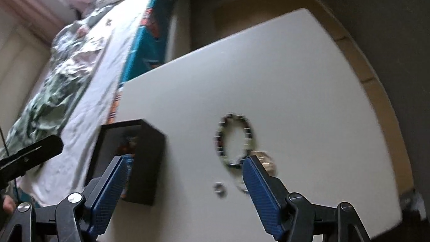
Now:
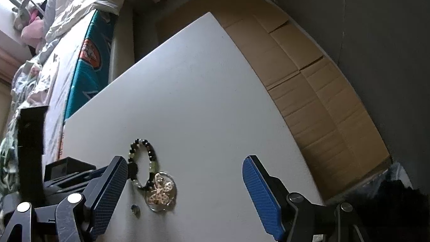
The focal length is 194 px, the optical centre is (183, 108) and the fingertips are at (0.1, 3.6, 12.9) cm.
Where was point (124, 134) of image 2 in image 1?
[209, 106]
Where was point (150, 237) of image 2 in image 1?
[234, 220]
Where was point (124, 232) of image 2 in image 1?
[197, 212]
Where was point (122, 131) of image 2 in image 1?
[206, 103]
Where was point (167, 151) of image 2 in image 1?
[267, 131]
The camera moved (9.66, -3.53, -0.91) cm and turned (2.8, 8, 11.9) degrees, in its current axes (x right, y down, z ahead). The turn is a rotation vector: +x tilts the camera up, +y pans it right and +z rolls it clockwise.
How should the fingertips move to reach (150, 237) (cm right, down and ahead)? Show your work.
In image 1: (234, 220)
Lens distortion: too large to triangulate
Estimated depth ≈ 19.7 cm
Right of the camera ≈ -4.0 cm
Down from the camera ≈ 15.7 cm
Offset = (right, down, depth) − fingertips = (-4.0, 15.7, 19.7) − (0.1, 3.6, 12.9) = (-4.1, 12.1, 6.8) cm
Between the fingers? no
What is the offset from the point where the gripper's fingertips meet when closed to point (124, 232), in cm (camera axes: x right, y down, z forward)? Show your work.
In image 1: (197, 212)
Lens distortion: too large to triangulate
Estimated depth ≈ 21.9 cm
Right of the camera ≈ -8.1 cm
Down from the camera ≈ 17.0 cm
Offset = (right, down, depth) − fingertips = (-8.1, 17.0, 21.9) − (0.1, 3.6, 12.9) = (-8.2, 13.4, 9.0) cm
Between the fingers? no
